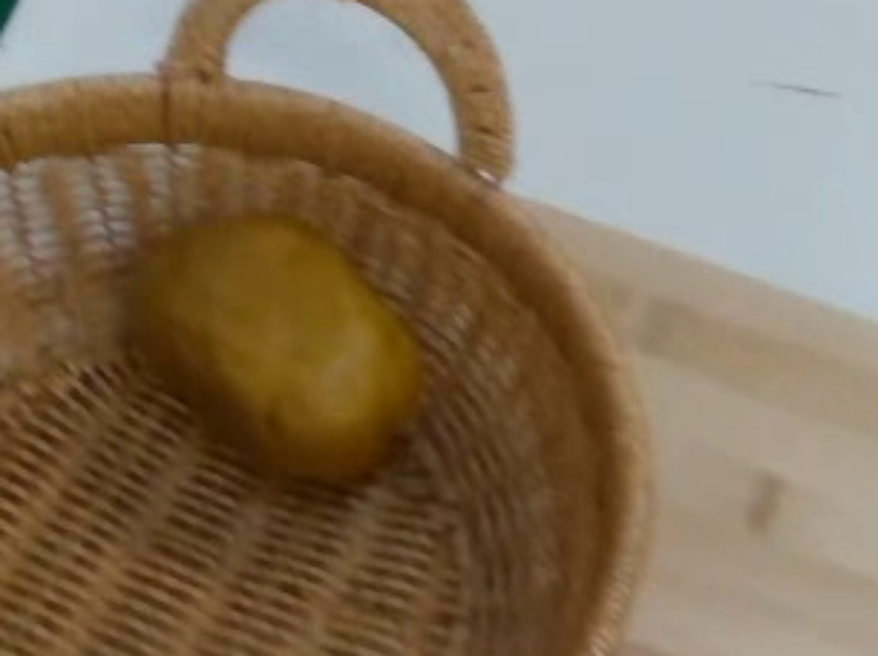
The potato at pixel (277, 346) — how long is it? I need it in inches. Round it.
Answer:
4 inches
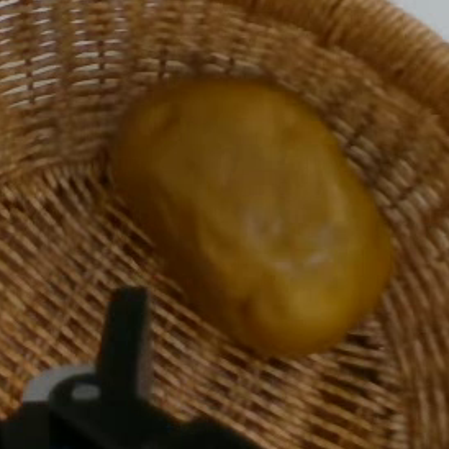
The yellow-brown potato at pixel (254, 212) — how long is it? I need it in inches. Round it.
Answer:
3 inches
